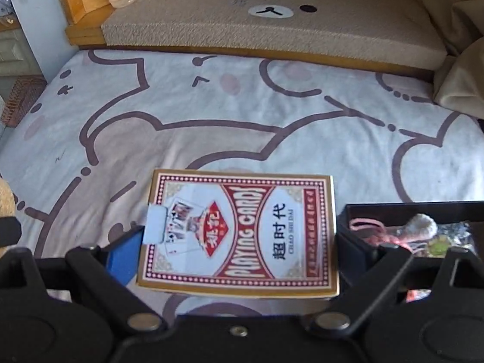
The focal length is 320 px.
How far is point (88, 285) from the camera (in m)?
0.066
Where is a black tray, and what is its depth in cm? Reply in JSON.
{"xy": [429, 209], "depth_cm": 25.2}
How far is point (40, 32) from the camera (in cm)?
50.7
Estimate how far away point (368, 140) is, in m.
0.378
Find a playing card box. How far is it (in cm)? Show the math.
Location: (241, 233)
Edges: (144, 231), (335, 238)
Size in pixels = √((335 - 144)² + (238 - 231)²) = 191 px
Real size ≈ 7.4 cm
Depth = focal length · real size / size in pixels = 320 · 7.4 / 191 = 12.4 cm
